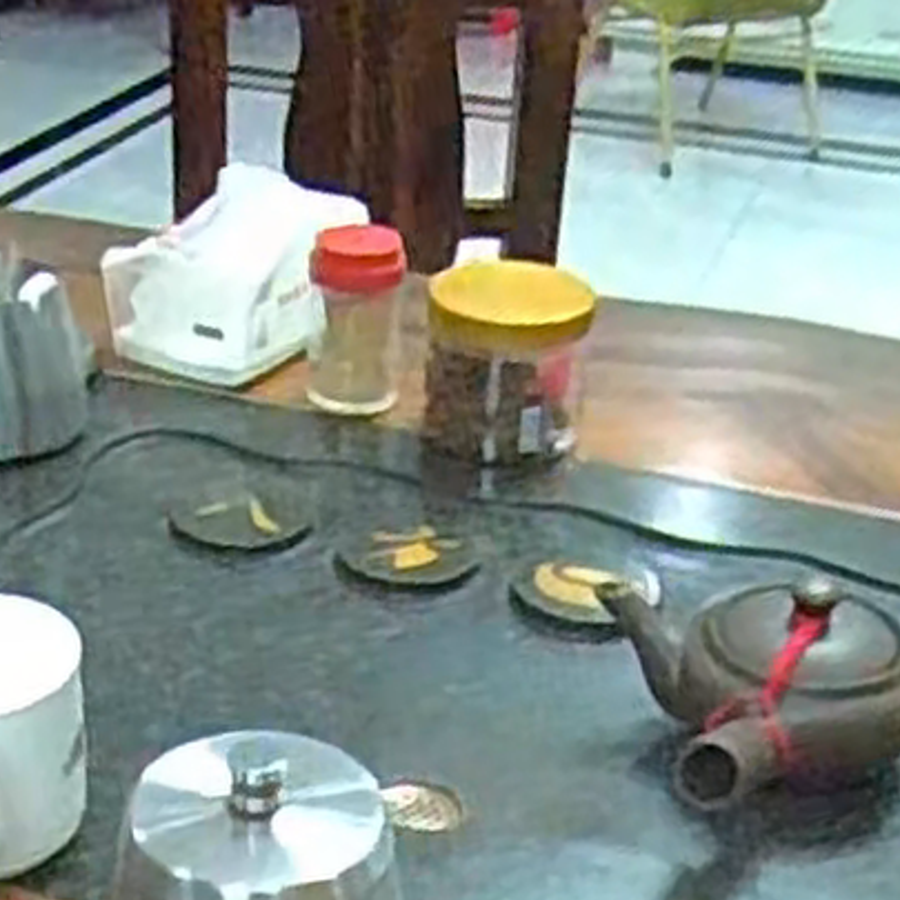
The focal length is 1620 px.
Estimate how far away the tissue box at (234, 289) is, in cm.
91.6
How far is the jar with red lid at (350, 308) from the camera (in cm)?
88.2
